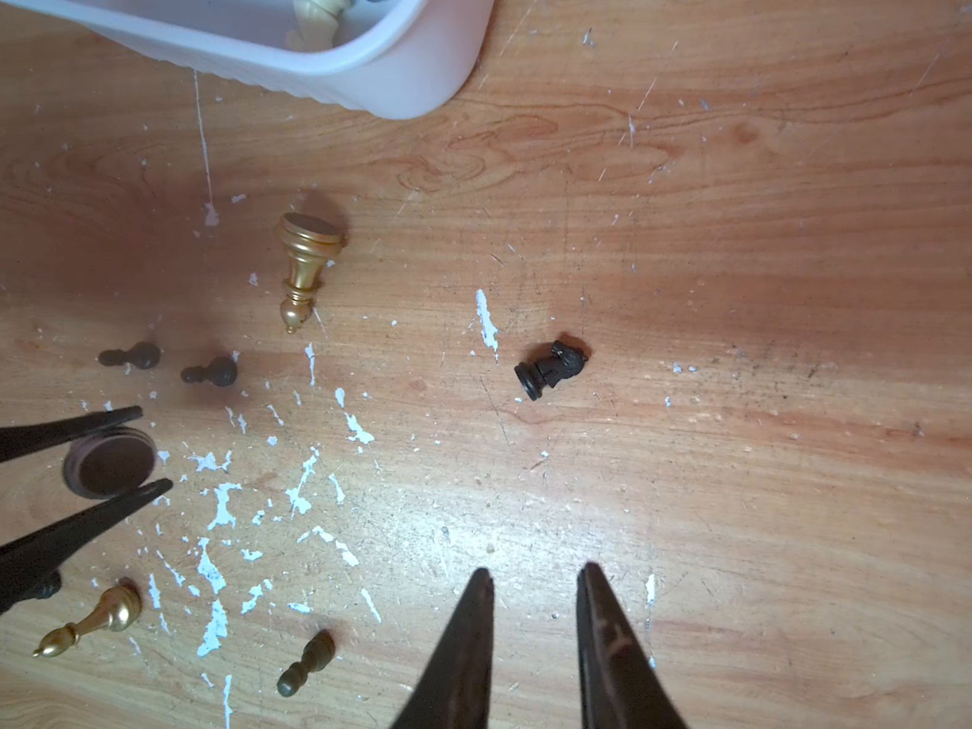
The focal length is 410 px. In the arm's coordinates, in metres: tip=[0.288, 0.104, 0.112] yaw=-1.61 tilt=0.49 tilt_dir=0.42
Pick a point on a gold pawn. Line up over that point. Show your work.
Gold pawn: at (115, 613)
Where the gripper would land: (588, 464)
Error right in the image ≈ -0.286 m
Error up in the image ≈ -0.104 m
Image right, in the arm's axes = (cos(yaw), sin(yaw)) = (cos(-1.61), sin(-1.61)) = (-0.039, -0.999)
Image up, in the arm's axes = (-sin(yaw), cos(yaw)) = (0.999, -0.039)
Move = error right × image right + error up × image up = -0.286 × (-0.039, -0.999) + (-0.104) × (0.999, -0.039) = (-0.093, 0.290) m
New position = tip + move = (0.288, 0.104) + (-0.093, 0.290) = (0.195, 0.394) m
Length of the move = √((-0.093)² + 0.290²) = 0.305 m
Lined up before moving (within 0.02 m)? 0.305 ≥ 0.02, so no
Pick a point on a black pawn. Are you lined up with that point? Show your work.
Black pawn: at (321, 646)
Where the gripper would land: (588, 464)
Error right in the image ≈ -0.145 m
Error up in the image ≈ -0.104 m
Image right, in the arm's axes = (cos(yaw), sin(yaw)) = (cos(-1.61), sin(-1.61)) = (-0.039, -0.999)
Image up, in the arm's axes = (-sin(yaw), cos(yaw)) = (0.999, -0.039)
Move = error right × image right + error up × image up = -0.145 × (-0.039, -0.999) + (-0.104) × (0.999, -0.039) = (-0.098, 0.149) m
New position = tip + move = (0.288, 0.104) + (-0.098, 0.149) = (0.190, 0.253) m
Length of the move = √((-0.098)² + 0.149²) = 0.178 m
Lined up (within 0.02 m)? 0.178 ≥ 0.02, so no
